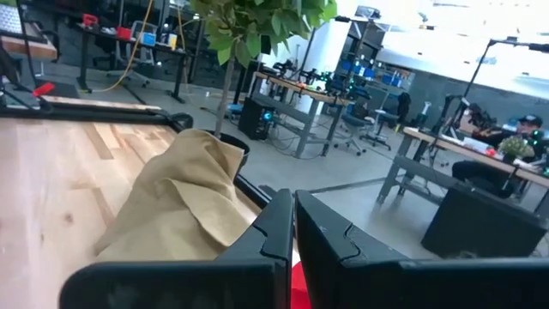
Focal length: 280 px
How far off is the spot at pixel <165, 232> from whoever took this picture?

Roughly 31.3cm from the viewpoint.

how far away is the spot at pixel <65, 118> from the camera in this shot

Approximately 61.2cm.

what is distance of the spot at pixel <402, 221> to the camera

265.5cm from the camera.

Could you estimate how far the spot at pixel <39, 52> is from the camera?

Roughly 126.8cm from the viewpoint.

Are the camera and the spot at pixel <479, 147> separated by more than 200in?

No.

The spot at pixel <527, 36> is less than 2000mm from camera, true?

No.

